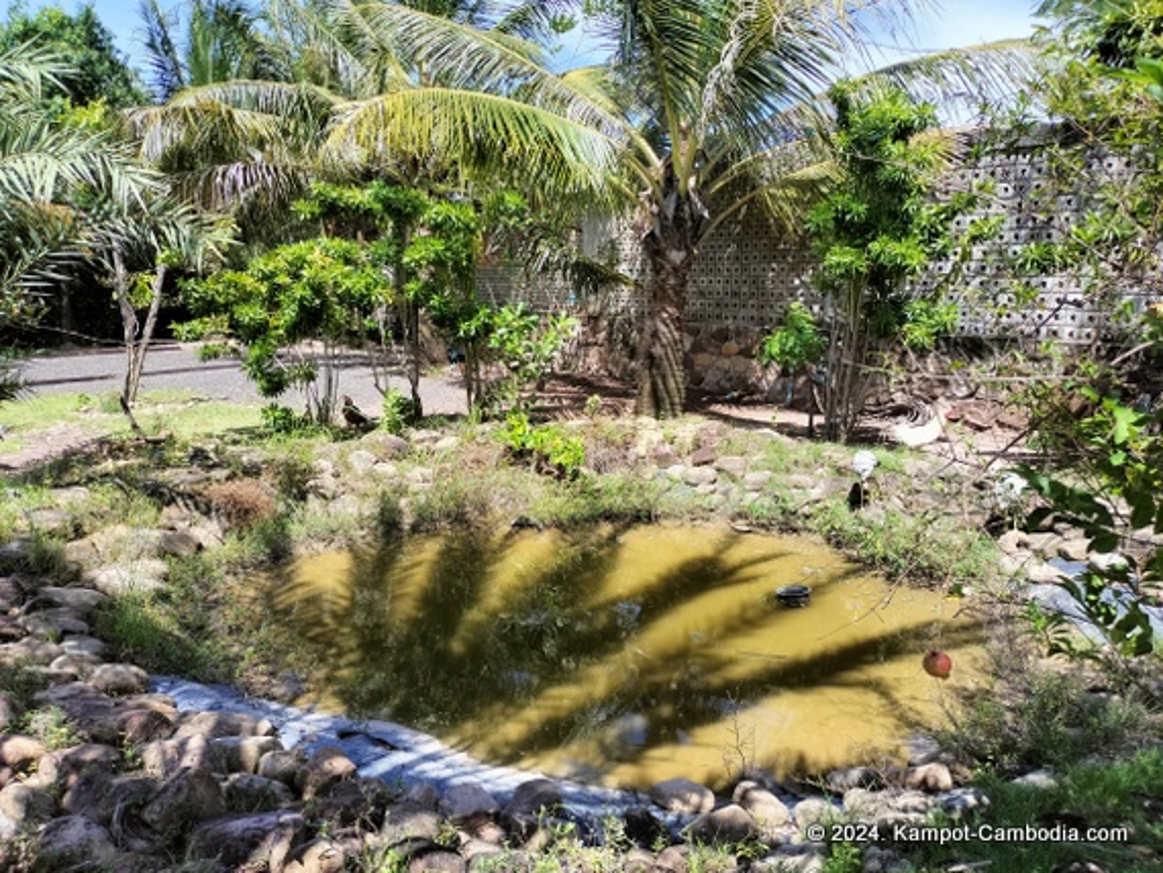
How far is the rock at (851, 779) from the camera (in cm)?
314.1
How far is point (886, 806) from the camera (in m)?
2.75
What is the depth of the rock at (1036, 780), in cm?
274.4
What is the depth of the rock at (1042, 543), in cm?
524.0
